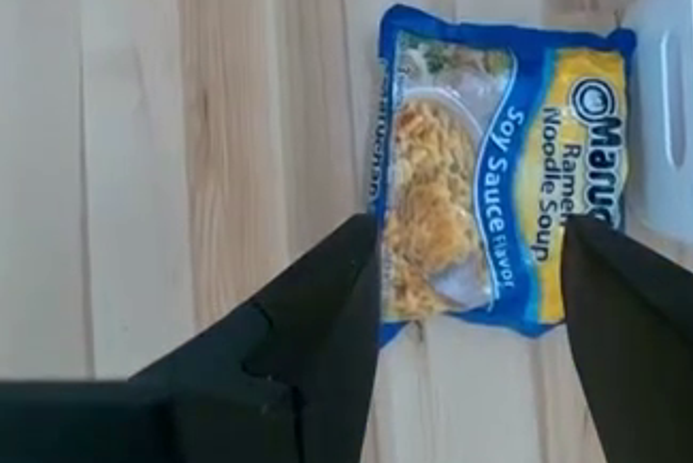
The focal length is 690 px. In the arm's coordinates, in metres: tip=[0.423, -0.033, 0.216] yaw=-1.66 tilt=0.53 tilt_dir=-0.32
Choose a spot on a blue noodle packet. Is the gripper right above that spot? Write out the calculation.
Blue noodle packet: pixel (497, 167)
Going straight down, the gripper lands at: (367, 240)
Gap right in the picture: about 0.054 m
Gap up in the picture: about 0.032 m
Picture right, in the arm's axes = (cos(yaw), sin(yaw)) = (cos(-1.66), sin(-1.66)) = (-0.089, -0.996)
Picture up, in the arm's axes = (-sin(yaw), cos(yaw)) = (0.996, -0.089)
Move = gap right * picture right + gap up * picture up = 0.054 * (-0.089, -0.996) + 0.032 * (0.996, -0.089) = (0.027, -0.057) m
Goal = tip + move = (0.423, -0.033) + (0.027, -0.057) = (0.450, -0.090) m
Distance to move = sqrt(0.027^2 + (-0.057)^2) = 0.063 m
Lined up (within 0.02 m)? 0.063 >= 0.02, so no
